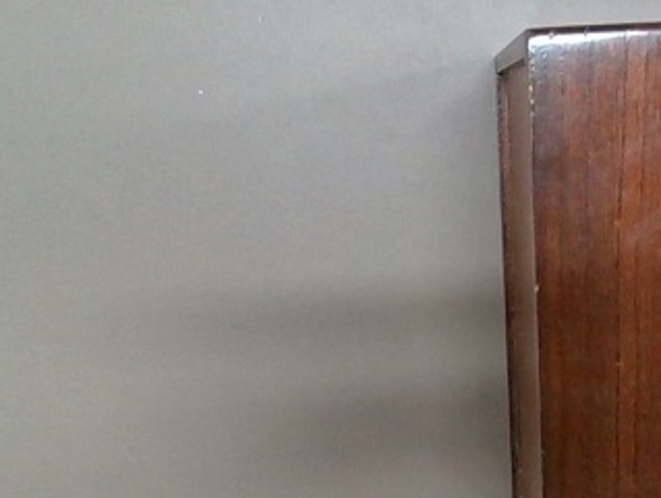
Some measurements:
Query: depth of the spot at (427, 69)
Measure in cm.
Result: 54.6
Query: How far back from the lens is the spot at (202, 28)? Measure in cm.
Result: 56.1
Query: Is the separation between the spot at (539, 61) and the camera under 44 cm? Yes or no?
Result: yes
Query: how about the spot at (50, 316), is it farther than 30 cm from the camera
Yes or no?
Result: yes
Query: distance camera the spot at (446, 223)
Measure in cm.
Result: 56.2
